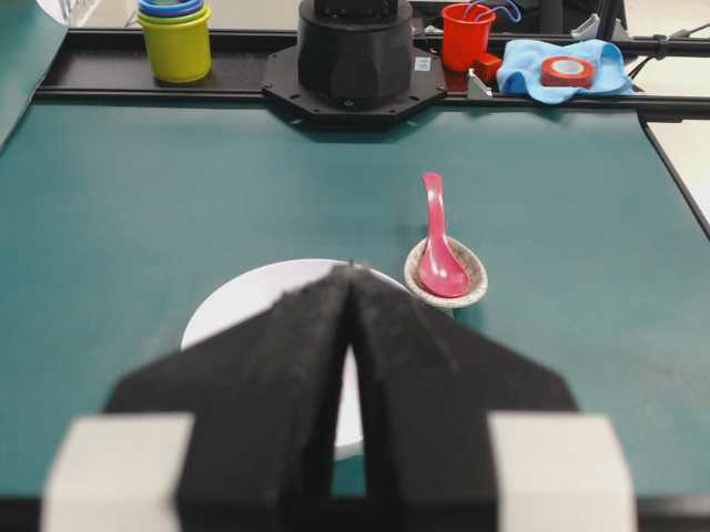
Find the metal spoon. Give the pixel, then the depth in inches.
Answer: Not in view
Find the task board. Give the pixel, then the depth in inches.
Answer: Not in frame
At which pixel can you see a spoon, and how far away, in inches?
Answer: <436, 246>, 22.4 in
whats closer to the camera point <321, 514> or point <222, 57>
Answer: Point <321, 514>
